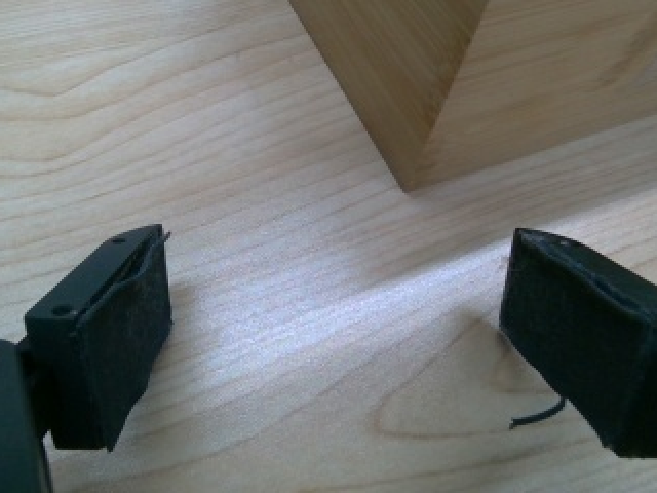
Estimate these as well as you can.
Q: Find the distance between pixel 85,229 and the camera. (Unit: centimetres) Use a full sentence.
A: From where the picture was taken, pixel 85,229 is about 10.9 cm away.
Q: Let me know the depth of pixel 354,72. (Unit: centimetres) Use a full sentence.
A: In this image, the depth of pixel 354,72 is roughly 12.7 cm.
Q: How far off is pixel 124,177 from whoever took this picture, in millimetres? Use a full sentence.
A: In camera coordinates, pixel 124,177 has a depth of 116 mm.
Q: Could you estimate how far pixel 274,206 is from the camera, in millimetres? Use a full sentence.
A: The distance from the camera to pixel 274,206 is 117 mm.
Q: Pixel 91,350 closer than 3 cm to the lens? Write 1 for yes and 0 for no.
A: 0
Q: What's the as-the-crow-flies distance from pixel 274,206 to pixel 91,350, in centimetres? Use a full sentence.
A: The segment joining pixel 274,206 and pixel 91,350 has a length of 6.5 cm.
